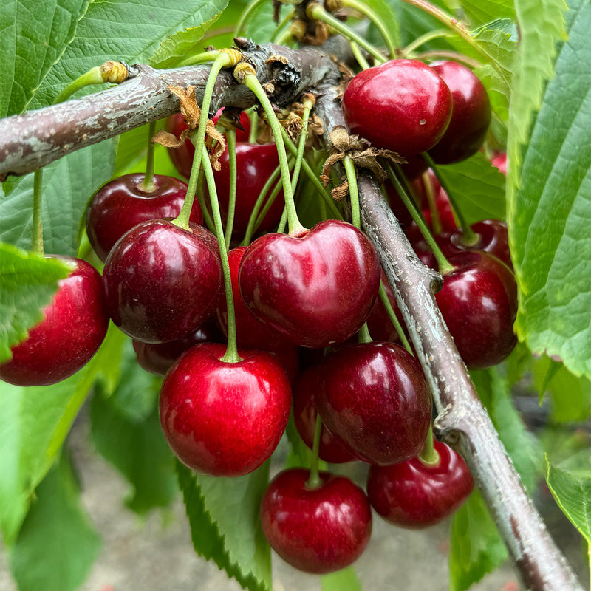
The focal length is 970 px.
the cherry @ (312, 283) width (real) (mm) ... 25
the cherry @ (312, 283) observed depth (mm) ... 174
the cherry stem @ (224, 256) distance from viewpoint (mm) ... 186
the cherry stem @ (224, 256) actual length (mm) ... 42
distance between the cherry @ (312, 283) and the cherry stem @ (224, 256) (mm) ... 22
